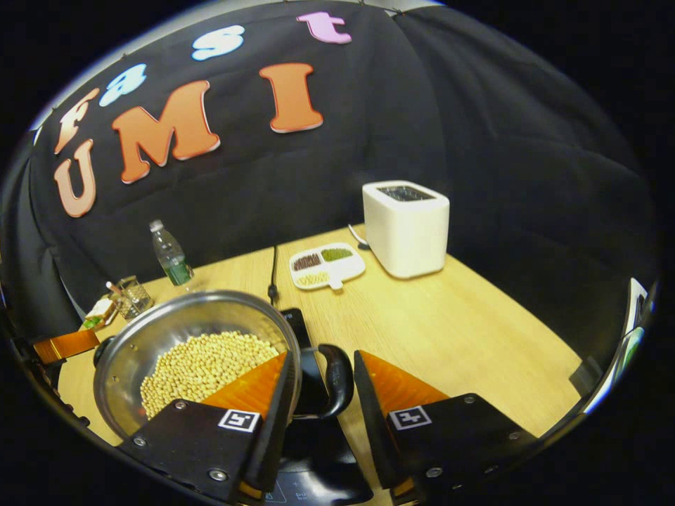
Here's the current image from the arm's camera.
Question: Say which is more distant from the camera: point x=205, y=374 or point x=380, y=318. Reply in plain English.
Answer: The more distant is point x=380, y=318.

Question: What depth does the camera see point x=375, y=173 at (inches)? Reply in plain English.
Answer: Approximately 28.7 inches.

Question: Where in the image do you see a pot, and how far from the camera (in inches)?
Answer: x=150, y=337, 7.5 inches

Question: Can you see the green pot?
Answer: No

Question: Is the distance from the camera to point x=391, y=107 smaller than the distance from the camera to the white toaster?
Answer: No

